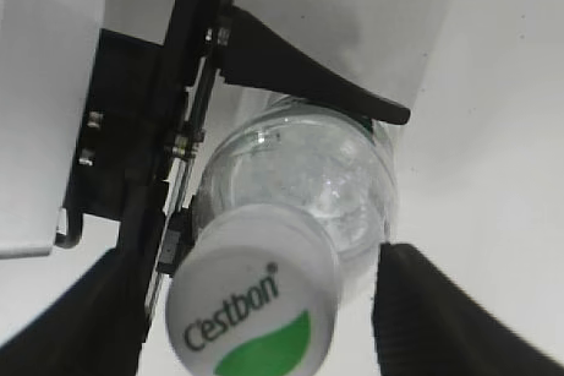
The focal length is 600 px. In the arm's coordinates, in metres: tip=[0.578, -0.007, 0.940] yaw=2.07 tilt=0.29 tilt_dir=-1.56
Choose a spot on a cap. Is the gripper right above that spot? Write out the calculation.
Cap: pixel (253, 301)
Spot straight below the gripper: (259, 289)
Error right in the image ≈ 0.002 m
Error up in the image ≈ 0.004 m
Image right, in the arm's axes = (cos(yaw), sin(yaw)) = (cos(2.07), sin(2.07)) = (-0.479, 0.878)
Image up, in the arm's axes = (-sin(yaw), cos(yaw)) = (-0.878, -0.479)
Move = error right · image right + error up · image up = 0.002 · (-0.479, 0.878) + 0.004 · (-0.878, -0.479) = (-0.004, 0.000) m
Goal = tip + move = (0.578, -0.007) + (-0.004, 0.000) = (0.574, -0.007) m
Length of the move = √((-0.004)² + 0.000²) = 0.004 m
Lined up (within 0.02 m)? 0.004 < 0.02, so yes
